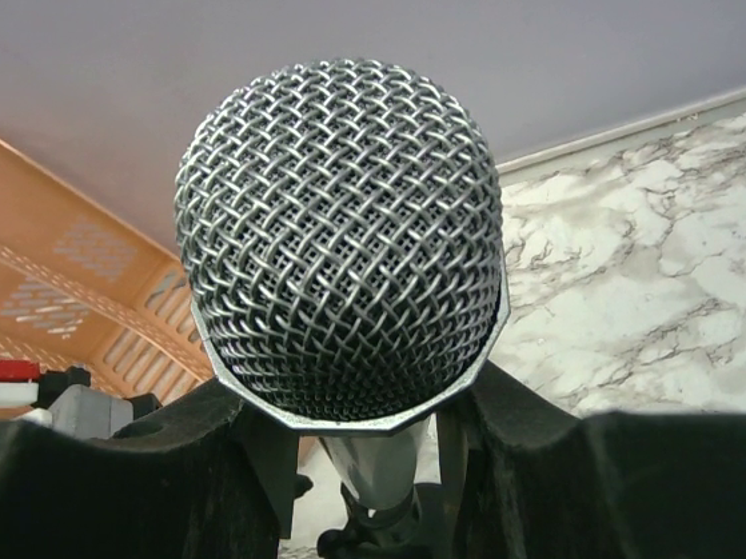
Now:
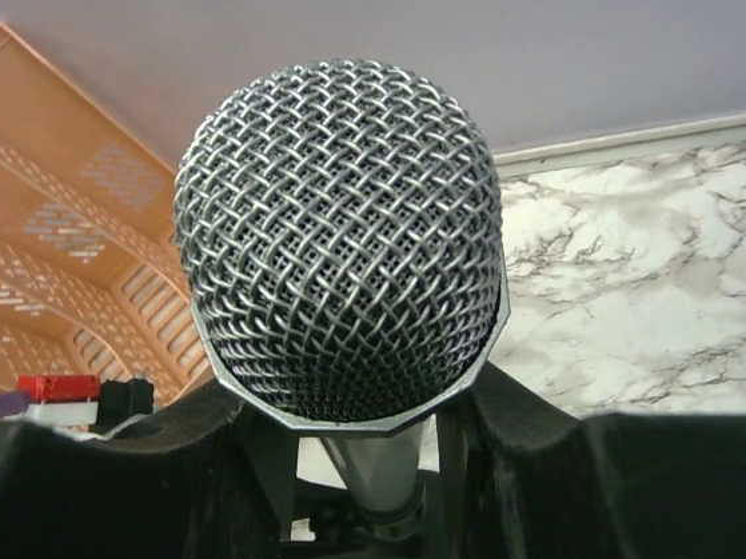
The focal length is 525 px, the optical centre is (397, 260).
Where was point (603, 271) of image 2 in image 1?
[557, 272]
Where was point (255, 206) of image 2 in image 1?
moved
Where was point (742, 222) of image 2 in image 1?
[670, 210]
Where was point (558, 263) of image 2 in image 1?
[515, 271]
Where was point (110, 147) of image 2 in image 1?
[79, 223]
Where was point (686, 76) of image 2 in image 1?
[600, 90]
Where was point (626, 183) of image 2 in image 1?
[565, 190]
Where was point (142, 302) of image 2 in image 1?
[125, 369]
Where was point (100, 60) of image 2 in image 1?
[64, 142]
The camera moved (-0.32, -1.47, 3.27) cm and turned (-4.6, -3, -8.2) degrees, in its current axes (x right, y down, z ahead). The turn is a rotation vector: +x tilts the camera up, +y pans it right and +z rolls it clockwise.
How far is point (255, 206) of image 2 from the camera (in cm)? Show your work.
Match in image 1: it moved, so can't triangulate
Depth ≈ 7.2 cm
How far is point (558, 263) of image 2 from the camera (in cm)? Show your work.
Match in image 1: (515, 271)
Lens distortion: small
Corrected for the turn = (515, 271) rotated by (4.6, 3, 8.2) degrees = (544, 248)
Disparity in y = 248 - 263 = -15 px
Pixels from centre = 248 - 260 = -12 px
Depth = (focal length * move down - pixels from centre * move ahead) / disparity = (525 * (-1.47) - (-12) * 3.27) / (-15) = (-771.75 - (-39.24)) / (-15) = -732.51 / (-15) = 48.8 cm
